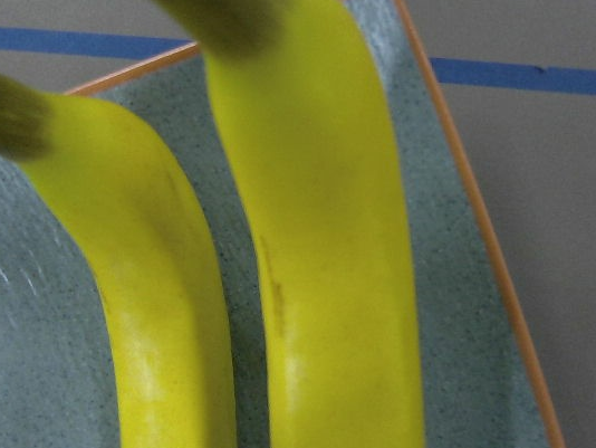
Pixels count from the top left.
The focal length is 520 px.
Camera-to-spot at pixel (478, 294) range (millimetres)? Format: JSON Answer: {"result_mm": 163}
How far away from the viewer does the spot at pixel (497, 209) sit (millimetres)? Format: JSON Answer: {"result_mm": 216}
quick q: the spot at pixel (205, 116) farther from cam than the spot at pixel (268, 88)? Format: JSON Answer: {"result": true}
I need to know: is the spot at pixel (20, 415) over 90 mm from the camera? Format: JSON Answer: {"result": true}
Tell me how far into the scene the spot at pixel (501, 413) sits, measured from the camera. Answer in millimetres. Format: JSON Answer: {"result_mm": 163}
